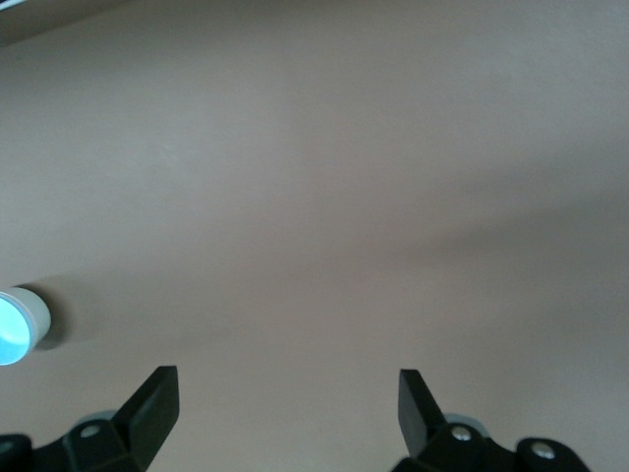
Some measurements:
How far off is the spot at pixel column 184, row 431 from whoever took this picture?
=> It's roughly 667 millimetres from the lens.
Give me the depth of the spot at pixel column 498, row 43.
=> It's roughly 491 millimetres from the lens.
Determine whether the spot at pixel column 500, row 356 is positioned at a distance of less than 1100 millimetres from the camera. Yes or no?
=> yes
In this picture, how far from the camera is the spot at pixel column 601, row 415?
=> Maybe 591 millimetres.
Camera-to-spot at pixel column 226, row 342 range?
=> Its depth is about 620 millimetres.
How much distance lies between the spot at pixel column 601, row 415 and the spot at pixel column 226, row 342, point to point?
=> They're about 604 millimetres apart.
